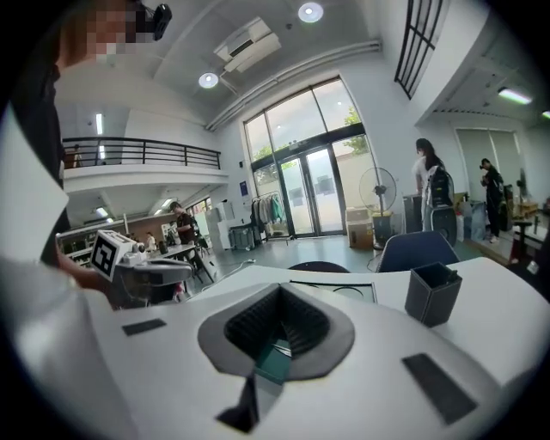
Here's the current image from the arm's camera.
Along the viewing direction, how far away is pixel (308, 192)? Roughly 3561 millimeters from the viewpoint.
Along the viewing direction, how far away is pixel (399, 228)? Roughly 2255 millimeters from the viewpoint.
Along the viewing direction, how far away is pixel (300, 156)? Roughly 3487 millimeters from the viewpoint.
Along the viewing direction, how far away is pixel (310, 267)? Roughly 799 millimeters from the viewpoint.
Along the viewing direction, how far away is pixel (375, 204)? Roughly 2375 millimeters from the viewpoint.
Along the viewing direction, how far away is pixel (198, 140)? Roughly 3812 millimeters from the viewpoint.
